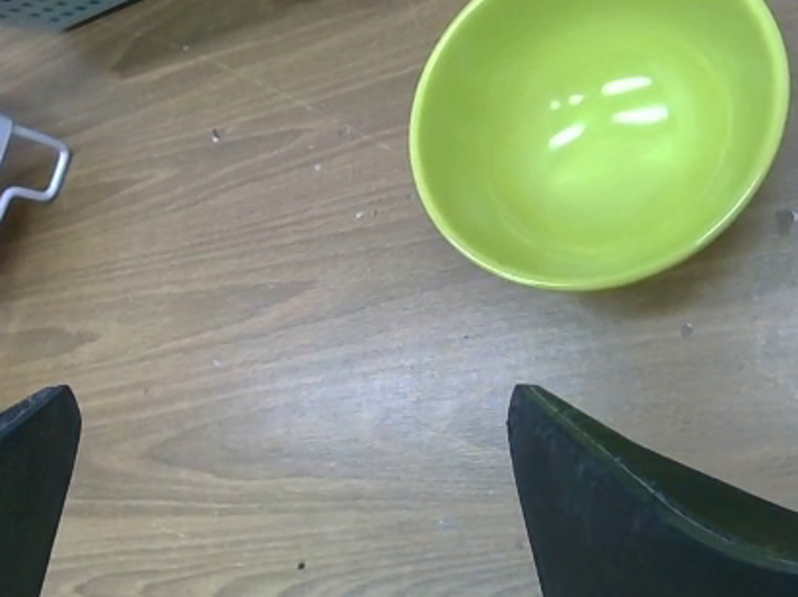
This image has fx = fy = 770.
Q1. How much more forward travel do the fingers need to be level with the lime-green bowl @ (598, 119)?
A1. Roughly 13.9cm.

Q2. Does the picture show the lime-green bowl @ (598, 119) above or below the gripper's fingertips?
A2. In the picture, the lime-green bowl @ (598, 119) is above the gripper's fingertips.

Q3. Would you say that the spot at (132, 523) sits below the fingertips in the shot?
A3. Yes.

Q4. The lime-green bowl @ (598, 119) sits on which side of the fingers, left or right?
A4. Pretty sure it's right.

